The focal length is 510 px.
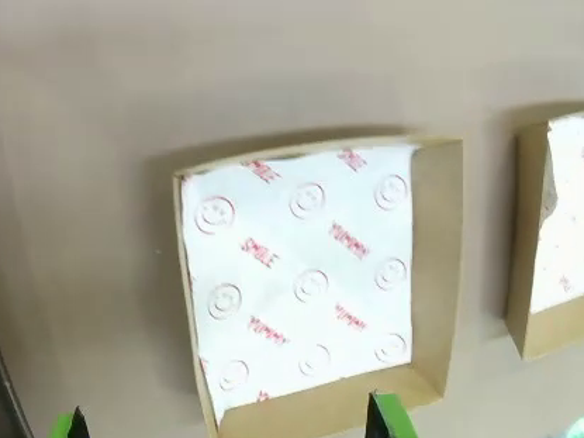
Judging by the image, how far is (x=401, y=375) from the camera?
0.28m

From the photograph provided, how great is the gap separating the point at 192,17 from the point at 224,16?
0.01 m

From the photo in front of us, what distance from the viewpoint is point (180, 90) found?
0.679ft

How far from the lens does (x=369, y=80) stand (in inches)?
9.17

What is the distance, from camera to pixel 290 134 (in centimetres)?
22.8

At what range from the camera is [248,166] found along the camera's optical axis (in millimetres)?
216

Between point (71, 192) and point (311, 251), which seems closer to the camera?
point (71, 192)

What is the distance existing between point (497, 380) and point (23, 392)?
296 millimetres

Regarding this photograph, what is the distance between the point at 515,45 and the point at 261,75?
0.480 ft

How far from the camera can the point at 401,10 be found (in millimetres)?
228

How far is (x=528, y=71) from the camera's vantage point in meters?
0.26

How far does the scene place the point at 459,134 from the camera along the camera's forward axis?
0.26 meters

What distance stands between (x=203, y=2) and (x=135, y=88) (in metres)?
0.05

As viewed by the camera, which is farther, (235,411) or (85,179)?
(235,411)

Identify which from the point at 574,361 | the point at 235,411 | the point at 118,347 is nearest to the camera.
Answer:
the point at 118,347

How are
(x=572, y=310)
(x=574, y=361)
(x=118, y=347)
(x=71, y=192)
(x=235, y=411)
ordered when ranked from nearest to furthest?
(x=71, y=192), (x=118, y=347), (x=235, y=411), (x=572, y=310), (x=574, y=361)

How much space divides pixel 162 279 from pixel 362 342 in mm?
116

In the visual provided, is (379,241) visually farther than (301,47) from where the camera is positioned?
Yes

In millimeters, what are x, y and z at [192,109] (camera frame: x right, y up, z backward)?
(-42, 47, -211)

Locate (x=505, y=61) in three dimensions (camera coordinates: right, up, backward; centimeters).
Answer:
(11.8, 8.7, -25.4)

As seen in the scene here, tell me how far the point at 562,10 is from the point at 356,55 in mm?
145

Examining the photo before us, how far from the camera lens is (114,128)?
0.665 feet

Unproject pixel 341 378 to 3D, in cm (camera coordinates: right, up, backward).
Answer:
(2.9, -8.9, -27.6)
